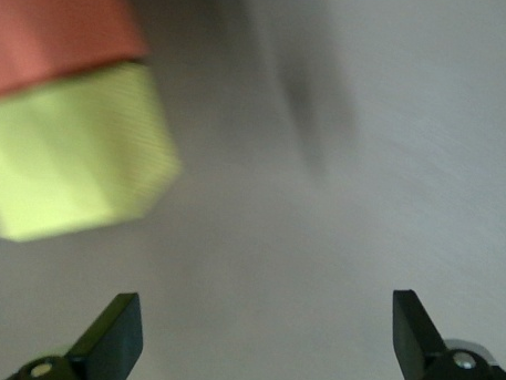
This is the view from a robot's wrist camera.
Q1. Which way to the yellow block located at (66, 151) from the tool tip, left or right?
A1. left

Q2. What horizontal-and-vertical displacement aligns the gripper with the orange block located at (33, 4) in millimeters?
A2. 88 mm left, then 110 mm up

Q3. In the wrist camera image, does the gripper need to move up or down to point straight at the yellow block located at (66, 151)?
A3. up

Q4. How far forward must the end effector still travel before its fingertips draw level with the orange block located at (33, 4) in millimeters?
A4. about 9 mm

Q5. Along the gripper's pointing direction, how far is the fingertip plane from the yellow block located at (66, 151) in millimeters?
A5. about 20 mm

